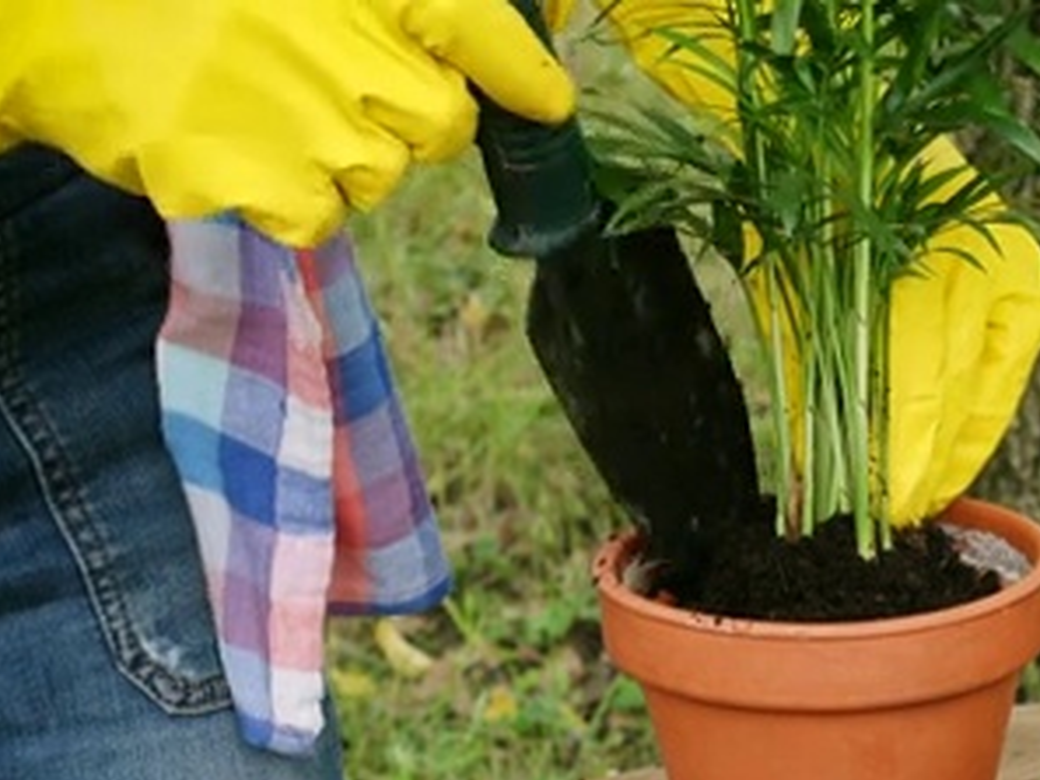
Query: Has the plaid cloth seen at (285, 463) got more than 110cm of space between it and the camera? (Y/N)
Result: Y
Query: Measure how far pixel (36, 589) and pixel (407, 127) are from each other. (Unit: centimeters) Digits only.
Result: 38
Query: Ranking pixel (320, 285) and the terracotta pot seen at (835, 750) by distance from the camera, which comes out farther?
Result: pixel (320, 285)
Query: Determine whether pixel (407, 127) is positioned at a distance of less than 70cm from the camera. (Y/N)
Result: N
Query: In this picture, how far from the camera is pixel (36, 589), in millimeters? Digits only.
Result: 1875
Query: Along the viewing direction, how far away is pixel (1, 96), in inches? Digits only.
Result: 63
